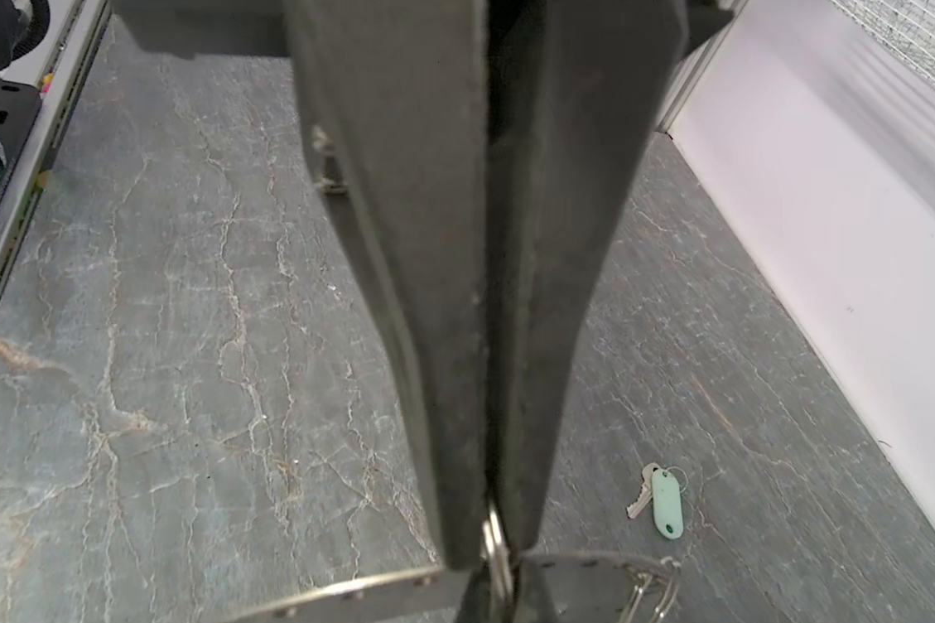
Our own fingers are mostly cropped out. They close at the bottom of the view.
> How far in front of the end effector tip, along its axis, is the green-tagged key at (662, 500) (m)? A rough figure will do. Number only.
0.24
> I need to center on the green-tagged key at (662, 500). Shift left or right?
right
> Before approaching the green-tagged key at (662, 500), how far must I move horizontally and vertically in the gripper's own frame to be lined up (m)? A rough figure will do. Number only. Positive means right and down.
(0.12, 0.23)
